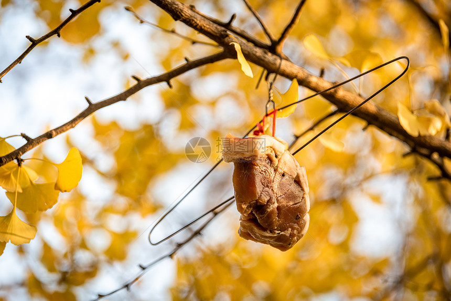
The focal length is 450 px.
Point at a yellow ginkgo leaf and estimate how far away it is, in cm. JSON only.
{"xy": [35, 197], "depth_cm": 54.6}
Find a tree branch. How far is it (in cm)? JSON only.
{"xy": [168, 30], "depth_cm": 66.0}
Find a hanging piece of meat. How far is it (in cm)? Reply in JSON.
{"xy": [268, 190], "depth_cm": 50.5}
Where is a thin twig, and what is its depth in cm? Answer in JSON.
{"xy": [165, 255], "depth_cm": 67.5}
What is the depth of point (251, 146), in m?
0.490
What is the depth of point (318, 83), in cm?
63.7
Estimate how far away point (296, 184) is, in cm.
53.8
